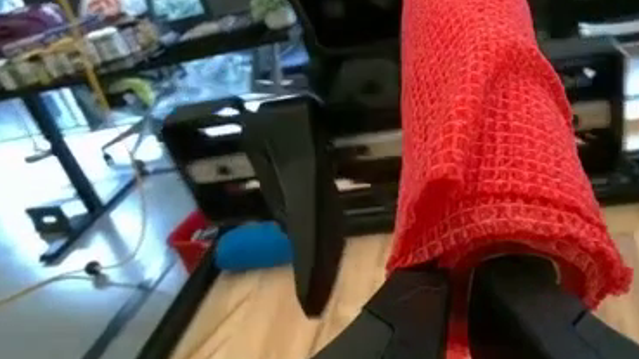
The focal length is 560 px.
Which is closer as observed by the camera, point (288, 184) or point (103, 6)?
point (288, 184)

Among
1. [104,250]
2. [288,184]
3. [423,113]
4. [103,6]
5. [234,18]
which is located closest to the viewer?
[423,113]

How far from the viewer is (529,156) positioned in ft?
0.34

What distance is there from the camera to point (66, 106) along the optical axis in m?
3.66

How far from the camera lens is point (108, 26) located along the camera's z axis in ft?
8.06

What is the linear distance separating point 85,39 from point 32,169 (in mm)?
2193

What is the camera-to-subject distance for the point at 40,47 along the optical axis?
2.38 meters

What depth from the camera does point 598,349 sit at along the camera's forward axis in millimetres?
59

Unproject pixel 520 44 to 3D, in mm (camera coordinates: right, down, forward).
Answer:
(47, -31, 125)

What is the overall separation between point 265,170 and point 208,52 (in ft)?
6.75

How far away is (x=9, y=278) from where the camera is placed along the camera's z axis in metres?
2.88

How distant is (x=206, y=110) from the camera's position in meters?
0.25

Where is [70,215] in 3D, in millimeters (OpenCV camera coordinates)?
(-1332, 195, 3200)

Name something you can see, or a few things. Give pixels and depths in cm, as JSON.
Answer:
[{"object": "bandage", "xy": [497, 127], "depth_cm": 10.9}]

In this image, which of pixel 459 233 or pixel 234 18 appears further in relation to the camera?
pixel 234 18

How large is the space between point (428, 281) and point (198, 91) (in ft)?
12.11

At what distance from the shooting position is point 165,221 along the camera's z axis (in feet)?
9.65

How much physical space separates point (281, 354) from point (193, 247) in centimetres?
179.8
